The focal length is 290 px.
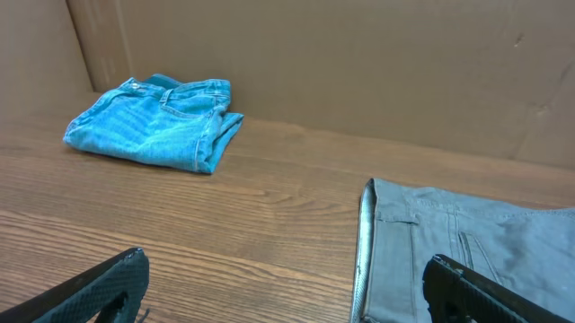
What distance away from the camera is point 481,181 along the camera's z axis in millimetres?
498

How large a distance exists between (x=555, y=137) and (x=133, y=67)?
870 mm

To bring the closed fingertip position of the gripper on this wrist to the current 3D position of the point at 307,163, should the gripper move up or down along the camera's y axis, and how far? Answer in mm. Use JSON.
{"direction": "up", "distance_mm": 31}

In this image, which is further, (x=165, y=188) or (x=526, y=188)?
(x=526, y=188)

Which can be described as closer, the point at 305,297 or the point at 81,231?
the point at 305,297

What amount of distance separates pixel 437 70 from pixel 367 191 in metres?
0.283

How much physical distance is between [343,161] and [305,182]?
4.00 inches

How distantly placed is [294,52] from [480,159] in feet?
1.387

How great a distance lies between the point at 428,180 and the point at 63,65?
29.65 inches

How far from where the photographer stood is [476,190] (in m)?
0.470

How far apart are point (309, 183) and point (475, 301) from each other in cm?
36.8

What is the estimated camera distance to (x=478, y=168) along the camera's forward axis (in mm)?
540

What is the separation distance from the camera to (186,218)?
34.8 cm

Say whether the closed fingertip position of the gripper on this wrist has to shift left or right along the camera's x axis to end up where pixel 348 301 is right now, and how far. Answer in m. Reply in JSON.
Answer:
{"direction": "right", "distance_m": 0.056}

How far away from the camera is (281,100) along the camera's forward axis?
1.984 ft

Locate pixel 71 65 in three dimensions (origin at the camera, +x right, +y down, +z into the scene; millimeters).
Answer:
(-472, -211, 626)

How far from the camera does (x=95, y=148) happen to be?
1.418ft

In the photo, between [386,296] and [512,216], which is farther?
[512,216]

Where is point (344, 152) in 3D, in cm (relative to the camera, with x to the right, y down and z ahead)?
(10.2, -1.9, 53.9)

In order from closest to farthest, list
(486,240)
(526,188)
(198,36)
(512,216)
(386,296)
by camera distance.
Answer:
(386,296) → (486,240) → (512,216) → (526,188) → (198,36)

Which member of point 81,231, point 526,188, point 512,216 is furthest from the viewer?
point 526,188

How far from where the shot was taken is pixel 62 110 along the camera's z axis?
22.55 inches

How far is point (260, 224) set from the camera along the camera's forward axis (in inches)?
13.87

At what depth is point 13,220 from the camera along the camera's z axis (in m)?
0.318

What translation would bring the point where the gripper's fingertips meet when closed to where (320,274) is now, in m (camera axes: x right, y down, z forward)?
(0.033, 0.081, 0.201)

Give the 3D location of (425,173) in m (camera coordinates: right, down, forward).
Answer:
(0.235, 0.019, 0.503)

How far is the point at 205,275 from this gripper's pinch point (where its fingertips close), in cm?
21.7
